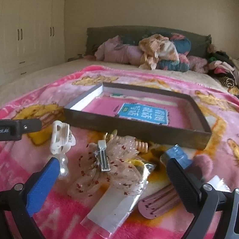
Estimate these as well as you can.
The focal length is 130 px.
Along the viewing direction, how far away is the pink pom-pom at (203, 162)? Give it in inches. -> Approx. 6.1 in.
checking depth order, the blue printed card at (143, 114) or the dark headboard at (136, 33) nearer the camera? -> The blue printed card.
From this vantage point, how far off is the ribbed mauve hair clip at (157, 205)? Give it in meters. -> Approx. 0.131 m.
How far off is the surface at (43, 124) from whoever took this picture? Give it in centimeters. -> Approx. 26.5 cm.
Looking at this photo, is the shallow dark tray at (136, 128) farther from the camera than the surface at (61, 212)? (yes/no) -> Yes.
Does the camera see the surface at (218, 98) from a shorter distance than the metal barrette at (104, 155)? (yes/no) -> No.
